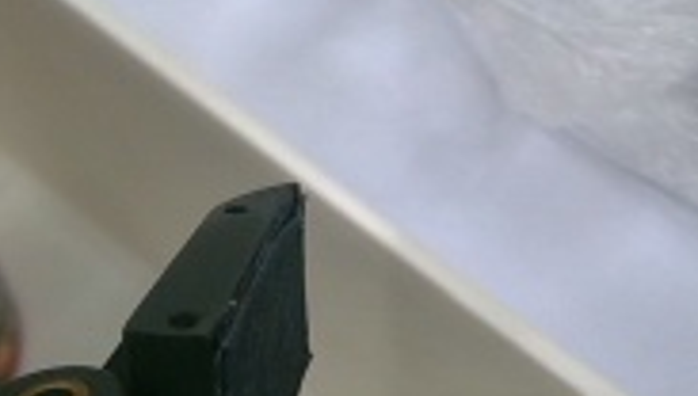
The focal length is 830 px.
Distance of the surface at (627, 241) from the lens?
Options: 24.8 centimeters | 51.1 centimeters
24.8 centimeters
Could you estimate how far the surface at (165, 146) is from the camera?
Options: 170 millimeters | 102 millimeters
170 millimeters
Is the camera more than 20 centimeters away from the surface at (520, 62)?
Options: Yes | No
Yes
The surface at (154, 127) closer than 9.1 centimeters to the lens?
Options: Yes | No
No
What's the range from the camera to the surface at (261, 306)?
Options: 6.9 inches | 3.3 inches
3.3 inches
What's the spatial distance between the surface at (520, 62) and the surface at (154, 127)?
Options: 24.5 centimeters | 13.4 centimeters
13.4 centimeters
